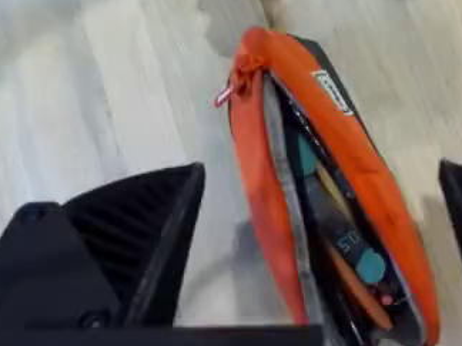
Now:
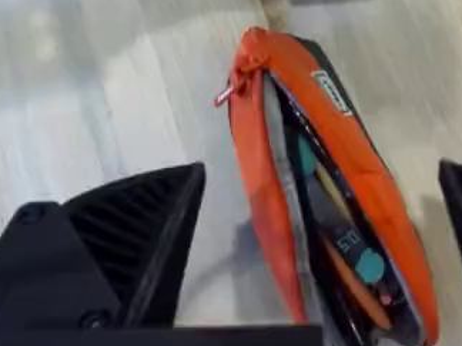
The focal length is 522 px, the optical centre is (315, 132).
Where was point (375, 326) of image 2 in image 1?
[376, 327]
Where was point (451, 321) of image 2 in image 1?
[452, 321]
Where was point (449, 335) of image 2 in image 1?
[450, 335]
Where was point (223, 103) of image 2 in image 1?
[223, 103]
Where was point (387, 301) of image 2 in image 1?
[388, 301]
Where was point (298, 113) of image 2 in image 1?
[298, 113]
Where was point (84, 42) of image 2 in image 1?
[84, 42]
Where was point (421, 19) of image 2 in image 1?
[422, 18]
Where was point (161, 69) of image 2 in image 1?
[161, 69]
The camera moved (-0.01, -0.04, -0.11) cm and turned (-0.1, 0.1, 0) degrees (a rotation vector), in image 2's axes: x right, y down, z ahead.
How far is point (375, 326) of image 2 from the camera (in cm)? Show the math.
Same point in image 1: (376, 327)
Lens distortion: small
Corrected for the turn = (376, 327) rotated by (0.1, -0.1, 0) degrees = (375, 326)
Parallax in x = 375 - 375 = 0 px, too small to triangulate
Depth ≈ 33.5 cm
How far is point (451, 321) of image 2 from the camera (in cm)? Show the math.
Same point in image 1: (452, 321)
Lens distortion: small
Corrected for the turn = (452, 321) rotated by (0.1, -0.1, 0) degrees = (451, 320)
Parallax in y = 320 - 321 = -1 px, too small to triangulate
Depth ≈ 37.1 cm
